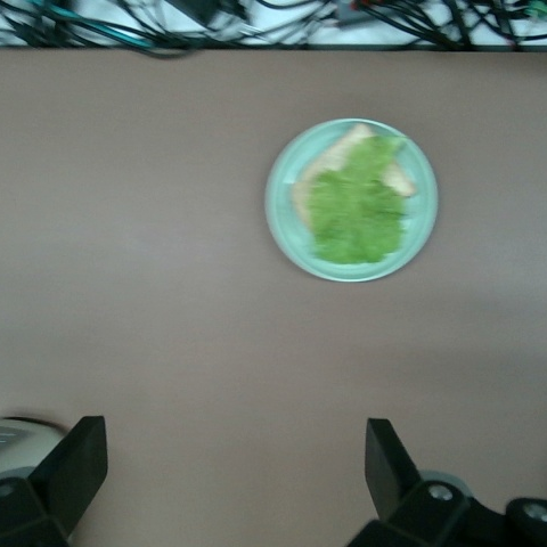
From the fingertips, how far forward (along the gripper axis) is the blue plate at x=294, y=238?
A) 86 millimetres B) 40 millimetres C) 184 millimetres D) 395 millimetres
D
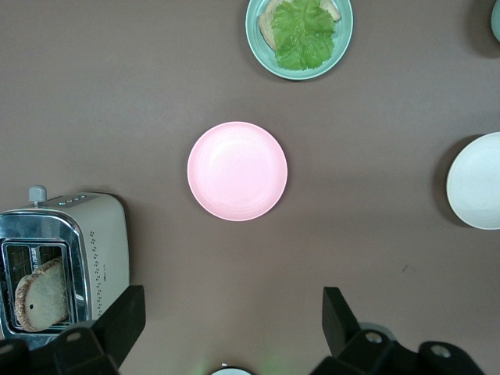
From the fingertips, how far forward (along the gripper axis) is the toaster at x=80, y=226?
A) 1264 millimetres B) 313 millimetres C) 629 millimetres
B
